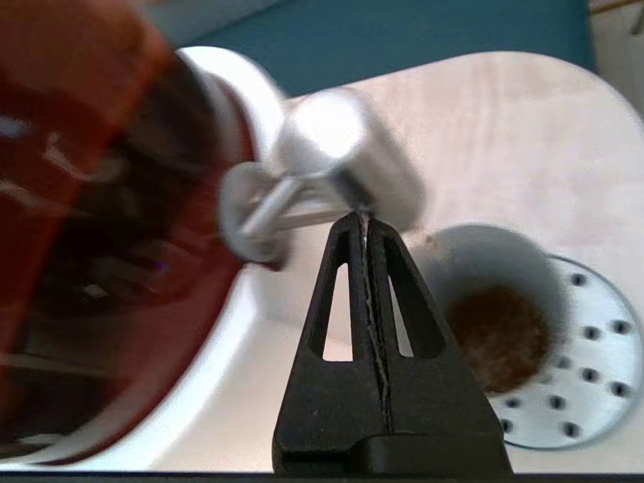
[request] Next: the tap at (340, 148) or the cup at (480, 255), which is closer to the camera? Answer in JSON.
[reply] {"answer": "tap"}
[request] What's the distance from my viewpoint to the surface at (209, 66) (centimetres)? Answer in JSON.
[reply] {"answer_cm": 20.6}
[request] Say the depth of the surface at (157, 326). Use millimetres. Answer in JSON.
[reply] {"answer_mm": 143}
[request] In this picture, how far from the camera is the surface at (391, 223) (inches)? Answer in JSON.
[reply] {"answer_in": 5.0}
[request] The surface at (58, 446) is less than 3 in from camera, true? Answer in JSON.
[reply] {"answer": false}
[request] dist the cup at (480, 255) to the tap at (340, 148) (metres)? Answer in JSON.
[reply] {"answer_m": 0.129}
